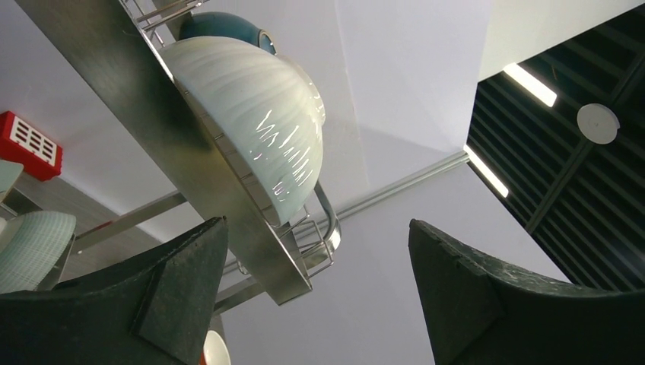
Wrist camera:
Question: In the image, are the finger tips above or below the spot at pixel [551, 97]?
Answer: below

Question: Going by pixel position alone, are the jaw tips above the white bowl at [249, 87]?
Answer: no

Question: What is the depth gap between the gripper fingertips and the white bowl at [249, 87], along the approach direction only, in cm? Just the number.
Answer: 4.6

